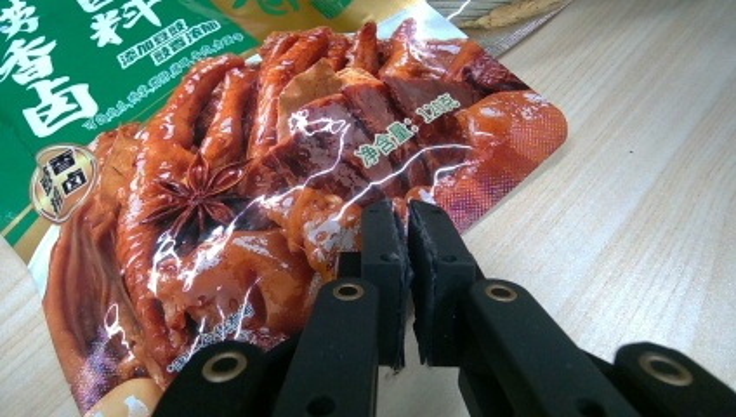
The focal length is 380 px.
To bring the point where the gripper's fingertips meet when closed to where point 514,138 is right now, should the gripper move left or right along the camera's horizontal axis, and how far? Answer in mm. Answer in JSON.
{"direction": "right", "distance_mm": 36}

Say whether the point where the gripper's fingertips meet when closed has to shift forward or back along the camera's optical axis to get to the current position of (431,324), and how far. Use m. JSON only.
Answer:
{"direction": "back", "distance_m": 0.038}

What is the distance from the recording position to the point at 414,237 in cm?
8.7

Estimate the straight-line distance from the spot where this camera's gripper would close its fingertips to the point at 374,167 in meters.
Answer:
0.021

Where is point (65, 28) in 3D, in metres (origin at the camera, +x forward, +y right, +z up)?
(0.134, -0.109, 0.065)

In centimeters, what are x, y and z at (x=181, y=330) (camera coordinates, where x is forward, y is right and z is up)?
(10.0, -5.0, -3.3)

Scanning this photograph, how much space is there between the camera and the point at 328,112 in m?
0.119

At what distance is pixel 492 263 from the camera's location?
0.113 metres

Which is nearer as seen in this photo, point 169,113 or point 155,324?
point 155,324

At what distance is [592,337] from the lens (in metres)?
0.103

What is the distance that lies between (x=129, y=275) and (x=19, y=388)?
1.71 inches

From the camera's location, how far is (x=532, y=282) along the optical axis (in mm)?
110

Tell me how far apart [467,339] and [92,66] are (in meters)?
0.149

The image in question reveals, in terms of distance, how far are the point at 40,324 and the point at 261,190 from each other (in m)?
0.078

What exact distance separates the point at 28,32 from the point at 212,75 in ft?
0.230

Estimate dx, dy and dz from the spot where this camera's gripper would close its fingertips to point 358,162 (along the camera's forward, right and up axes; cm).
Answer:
(0.0, -1.2, 2.1)

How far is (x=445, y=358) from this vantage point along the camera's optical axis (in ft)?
0.253

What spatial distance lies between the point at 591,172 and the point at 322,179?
0.088 metres

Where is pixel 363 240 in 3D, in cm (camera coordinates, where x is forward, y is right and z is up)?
(7.9, -0.1, -0.7)

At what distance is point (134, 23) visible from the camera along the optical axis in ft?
0.442

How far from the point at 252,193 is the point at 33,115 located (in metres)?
0.085

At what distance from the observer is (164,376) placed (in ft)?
0.323

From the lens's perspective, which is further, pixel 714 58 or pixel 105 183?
pixel 714 58

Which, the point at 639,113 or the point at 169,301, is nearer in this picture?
the point at 169,301

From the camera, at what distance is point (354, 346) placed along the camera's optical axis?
56mm
